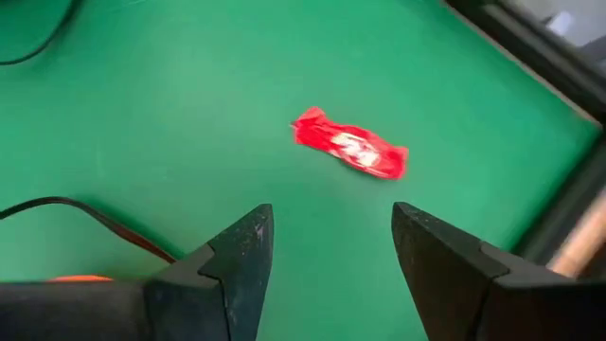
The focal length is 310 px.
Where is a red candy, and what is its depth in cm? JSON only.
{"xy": [346, 141], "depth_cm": 21.9}
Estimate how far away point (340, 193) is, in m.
0.24
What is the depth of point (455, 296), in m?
0.07
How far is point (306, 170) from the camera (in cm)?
23.9
